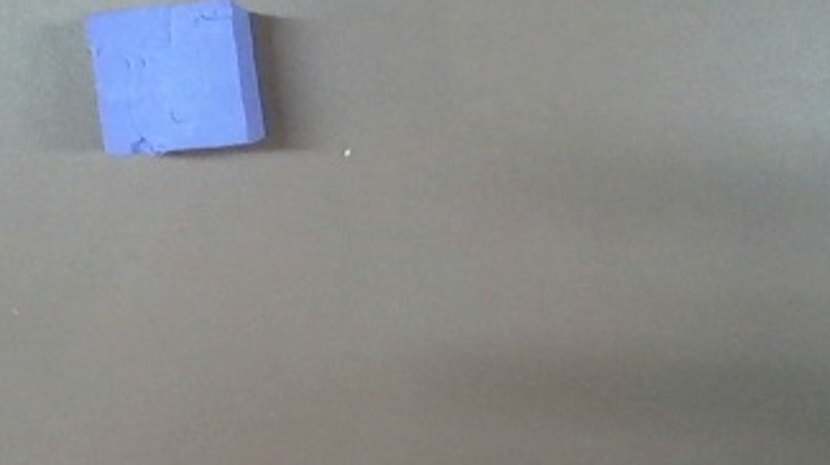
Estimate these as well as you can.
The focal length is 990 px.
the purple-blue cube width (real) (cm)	6.5
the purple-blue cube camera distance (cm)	41.0
